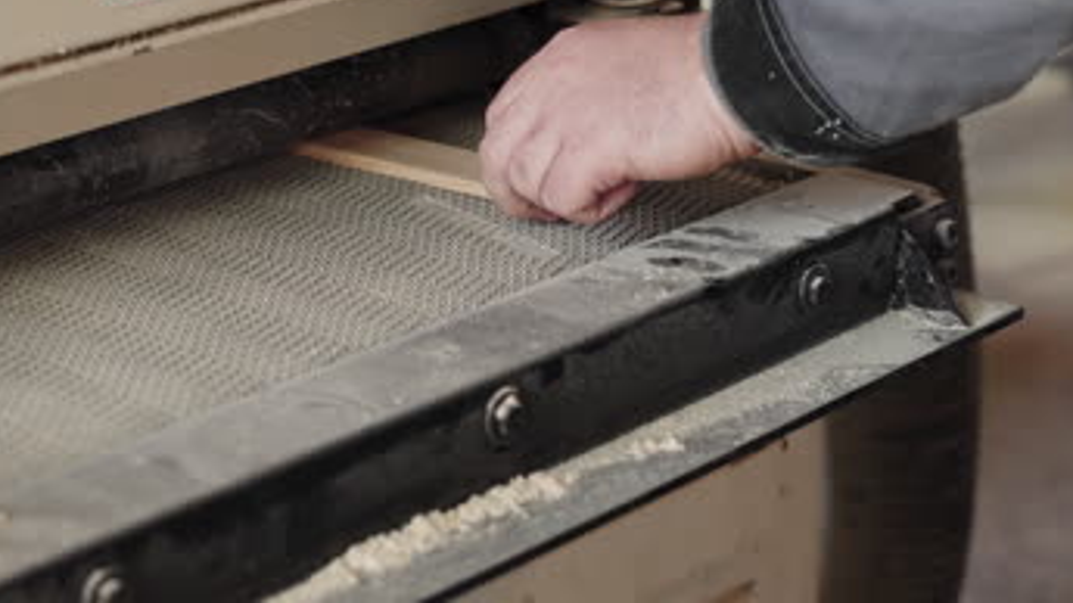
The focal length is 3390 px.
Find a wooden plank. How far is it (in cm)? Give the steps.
Position in the image: (402, 160)
Edge pixels: (297, 147), (480, 175)
Span in the image = sqrt((480 - 297)^2 + (175 - 147)^2) = 185 px
True span: about 10.7 cm
Depth = focal length * true span / span in the image = 3390 * 10.7 / 185 = 196.1 cm
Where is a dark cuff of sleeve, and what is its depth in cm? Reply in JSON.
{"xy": [772, 73], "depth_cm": 176.9}
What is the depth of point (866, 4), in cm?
171.5
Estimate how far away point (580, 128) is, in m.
1.834
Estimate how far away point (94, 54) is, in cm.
172.2
